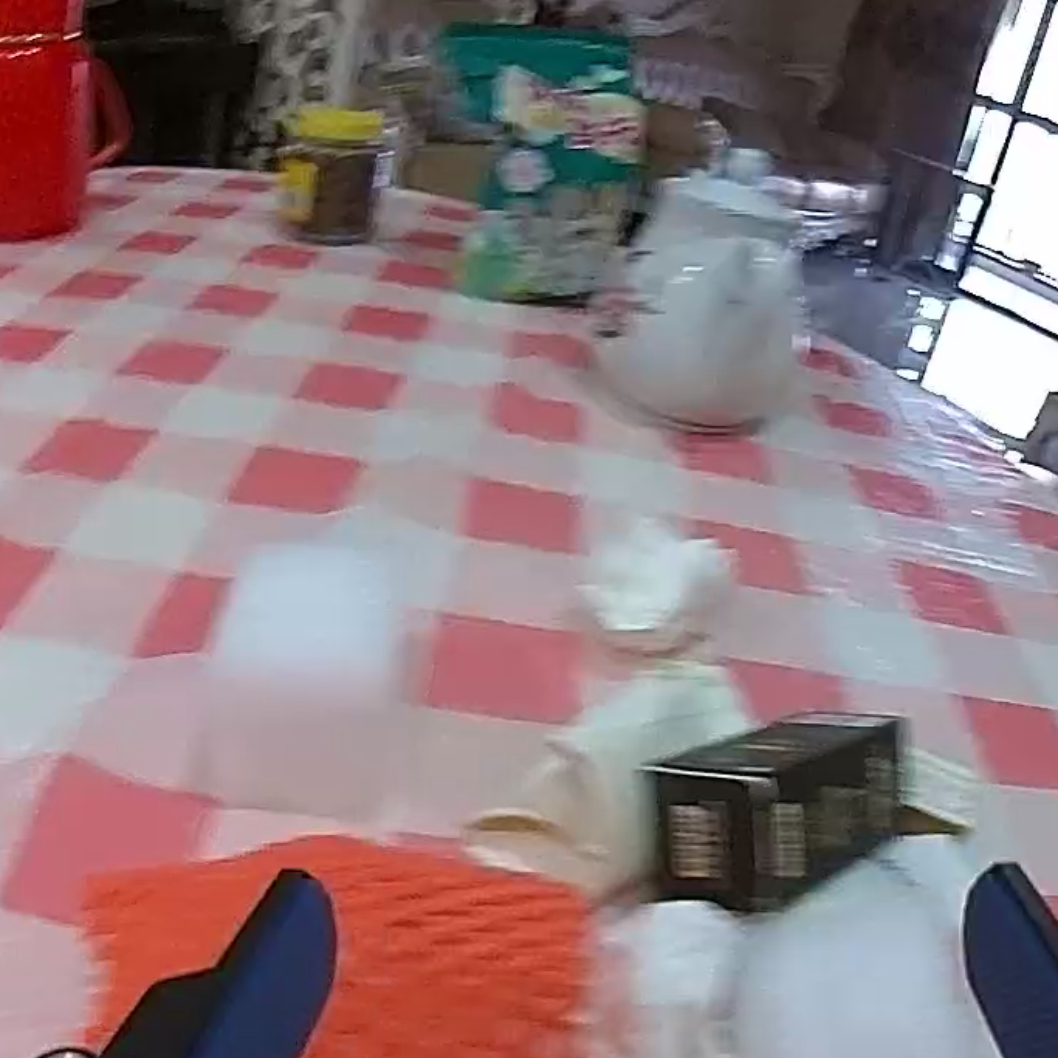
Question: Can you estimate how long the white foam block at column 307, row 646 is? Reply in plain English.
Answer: The length of the white foam block at column 307, row 646 is about 0.082 m.

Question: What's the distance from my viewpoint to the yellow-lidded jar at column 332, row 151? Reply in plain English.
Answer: The yellow-lidded jar at column 332, row 151 appears at a camera distance of 0.672 m.

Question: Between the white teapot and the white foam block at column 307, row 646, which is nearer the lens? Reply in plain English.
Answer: Of the white foam block at column 307, row 646 and the white teapot, the lower depth value goes to the white foam block.

